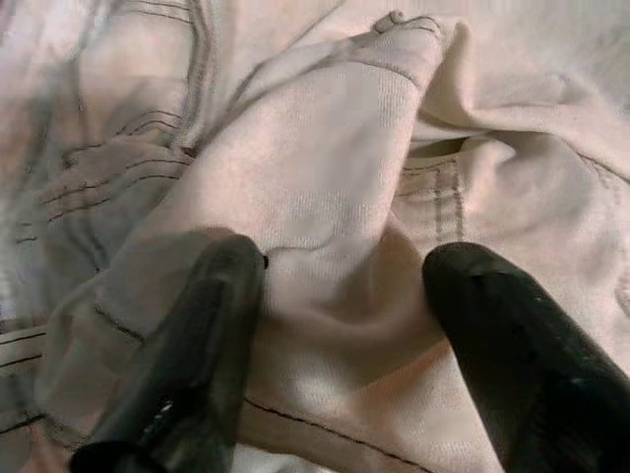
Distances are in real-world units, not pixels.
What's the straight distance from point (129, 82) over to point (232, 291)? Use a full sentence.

The Euclidean distance from point (129, 82) to point (232, 291) measures 9.9 cm.

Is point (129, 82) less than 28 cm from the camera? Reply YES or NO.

YES

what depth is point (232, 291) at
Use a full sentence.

From the lens, point (232, 291) is about 7.6 cm away.

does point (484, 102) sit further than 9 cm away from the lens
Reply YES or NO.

YES

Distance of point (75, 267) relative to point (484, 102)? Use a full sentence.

Measured in 3D, the distance from point (484, 102) to point (75, 267) is 15.0 cm.

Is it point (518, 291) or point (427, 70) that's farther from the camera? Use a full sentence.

Looking at point (518, 291) and point (427, 70), the one further back is point (427, 70).

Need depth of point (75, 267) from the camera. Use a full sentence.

Relative to the camera, point (75, 267) sits at a depth of 12.9 cm.

